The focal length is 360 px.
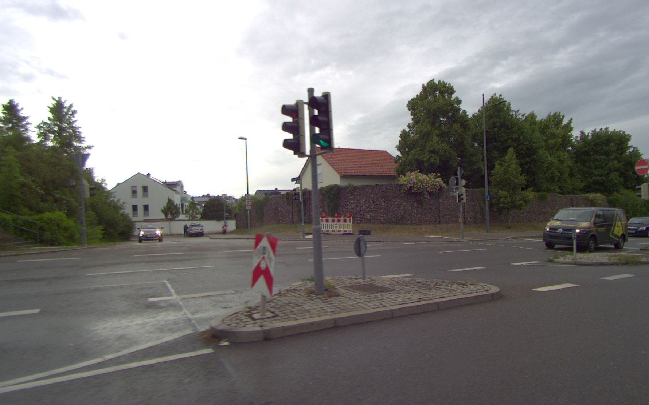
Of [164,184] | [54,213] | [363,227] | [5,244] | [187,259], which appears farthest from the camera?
[164,184]

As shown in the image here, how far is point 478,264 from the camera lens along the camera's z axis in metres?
10.8

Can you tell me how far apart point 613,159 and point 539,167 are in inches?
751

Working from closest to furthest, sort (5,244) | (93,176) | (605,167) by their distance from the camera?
(5,244) < (93,176) < (605,167)

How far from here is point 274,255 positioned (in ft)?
14.7

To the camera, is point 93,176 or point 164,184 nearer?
point 93,176

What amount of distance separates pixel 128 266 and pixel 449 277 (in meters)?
8.19

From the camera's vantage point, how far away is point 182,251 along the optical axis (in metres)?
12.7

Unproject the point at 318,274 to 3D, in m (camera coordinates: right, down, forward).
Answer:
(-0.11, 1.15, 5.96)

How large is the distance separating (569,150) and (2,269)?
59.0m

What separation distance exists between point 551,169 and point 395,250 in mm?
37909

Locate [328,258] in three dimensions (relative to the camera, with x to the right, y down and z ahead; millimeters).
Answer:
(121, 1730, 11378)

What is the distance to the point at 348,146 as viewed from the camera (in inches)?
1826

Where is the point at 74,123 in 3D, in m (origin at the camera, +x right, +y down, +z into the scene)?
(-28.51, -8.67, 40.71)

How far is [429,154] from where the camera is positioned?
32.4m

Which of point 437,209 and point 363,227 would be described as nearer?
point 363,227

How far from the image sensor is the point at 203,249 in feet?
43.7

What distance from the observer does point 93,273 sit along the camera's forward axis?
8421 millimetres

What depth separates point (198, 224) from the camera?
4577 cm

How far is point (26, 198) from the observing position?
61.1 feet

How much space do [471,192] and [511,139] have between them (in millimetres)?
10311

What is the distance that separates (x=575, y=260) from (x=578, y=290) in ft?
17.7

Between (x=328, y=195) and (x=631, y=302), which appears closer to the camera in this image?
(x=631, y=302)
